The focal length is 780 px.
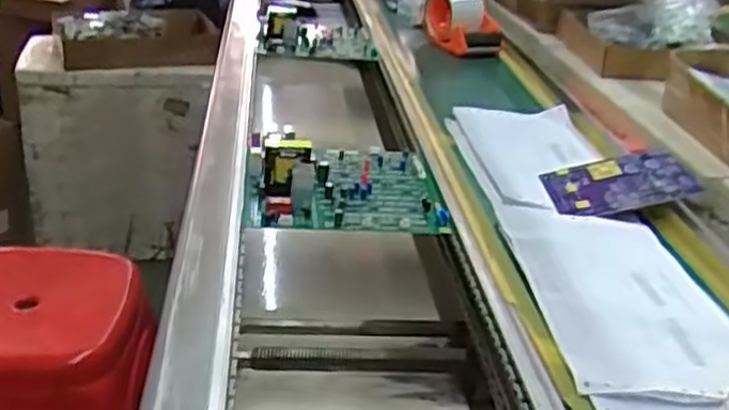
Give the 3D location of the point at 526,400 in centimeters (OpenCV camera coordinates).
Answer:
(10.3, 12.5, 49.6)

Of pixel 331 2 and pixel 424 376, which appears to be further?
pixel 331 2

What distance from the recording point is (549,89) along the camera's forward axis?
1248 mm

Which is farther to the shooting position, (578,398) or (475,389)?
(475,389)

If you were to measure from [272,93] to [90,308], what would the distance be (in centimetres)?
65.9

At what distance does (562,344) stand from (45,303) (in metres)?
0.770

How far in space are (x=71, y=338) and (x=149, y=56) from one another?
1169 mm

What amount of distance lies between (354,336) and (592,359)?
0.227m

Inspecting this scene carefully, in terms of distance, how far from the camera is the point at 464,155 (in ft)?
2.750

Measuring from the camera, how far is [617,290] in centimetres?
59.5

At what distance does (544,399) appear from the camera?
0.486 metres

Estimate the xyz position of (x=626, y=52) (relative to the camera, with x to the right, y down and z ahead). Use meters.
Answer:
(0.343, -0.199, 1.025)

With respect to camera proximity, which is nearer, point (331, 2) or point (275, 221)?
point (275, 221)

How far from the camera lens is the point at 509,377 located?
51.8 centimetres

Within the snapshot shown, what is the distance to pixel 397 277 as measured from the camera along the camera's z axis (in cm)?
80.6

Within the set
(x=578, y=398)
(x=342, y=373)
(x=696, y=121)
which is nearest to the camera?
(x=578, y=398)

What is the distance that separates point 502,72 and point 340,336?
707 millimetres

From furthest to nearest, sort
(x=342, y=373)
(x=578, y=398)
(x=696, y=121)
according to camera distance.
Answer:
(x=696, y=121), (x=342, y=373), (x=578, y=398)

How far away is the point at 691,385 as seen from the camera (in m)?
0.494

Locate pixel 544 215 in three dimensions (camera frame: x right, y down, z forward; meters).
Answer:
(0.162, 0.009, 0.702)

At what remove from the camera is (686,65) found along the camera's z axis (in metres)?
0.894

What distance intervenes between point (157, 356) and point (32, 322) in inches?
24.53

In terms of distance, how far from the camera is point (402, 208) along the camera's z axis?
723 mm
